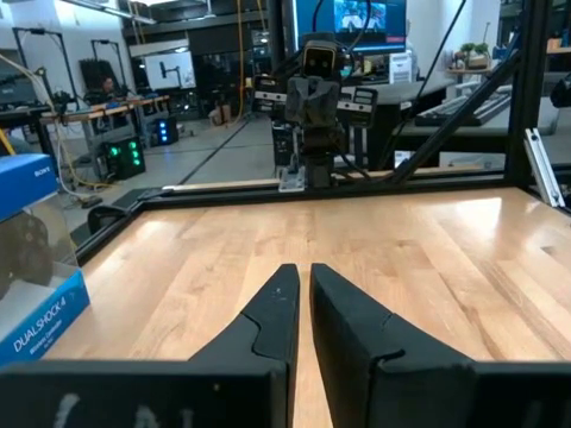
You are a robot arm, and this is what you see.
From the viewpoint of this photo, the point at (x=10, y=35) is 434.1 cm away.
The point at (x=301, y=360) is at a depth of 34.1 cm.
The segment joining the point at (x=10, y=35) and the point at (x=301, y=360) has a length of 561.1 cm.
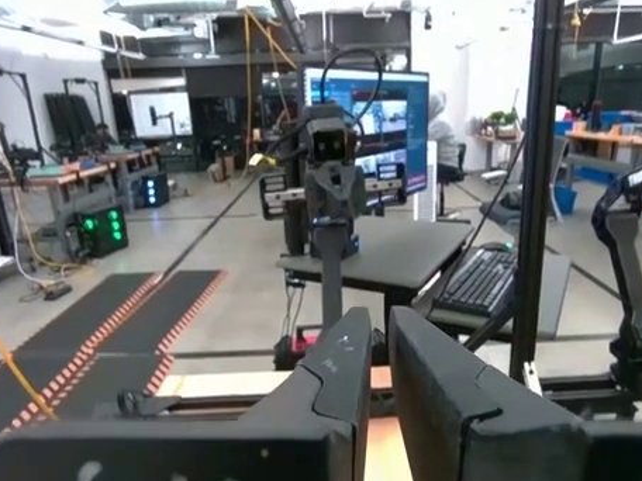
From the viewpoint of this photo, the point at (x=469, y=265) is 139.0 cm away.
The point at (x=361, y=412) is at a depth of 6.2 cm.
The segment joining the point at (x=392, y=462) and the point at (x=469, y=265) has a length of 77.0 cm.
